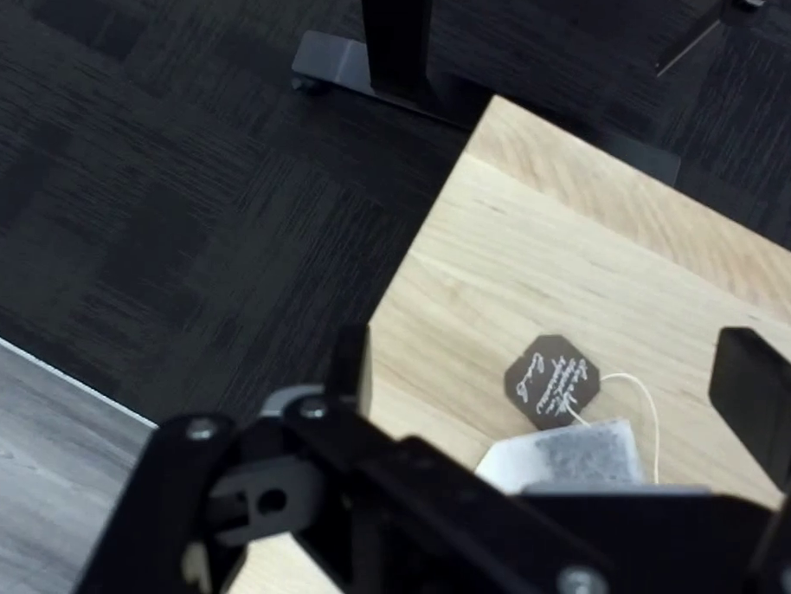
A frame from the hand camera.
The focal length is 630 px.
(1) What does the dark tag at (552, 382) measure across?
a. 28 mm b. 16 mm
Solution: a. 28 mm
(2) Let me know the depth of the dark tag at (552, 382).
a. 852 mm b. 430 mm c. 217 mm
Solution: c. 217 mm
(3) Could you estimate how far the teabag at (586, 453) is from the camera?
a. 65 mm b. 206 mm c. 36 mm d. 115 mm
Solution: b. 206 mm
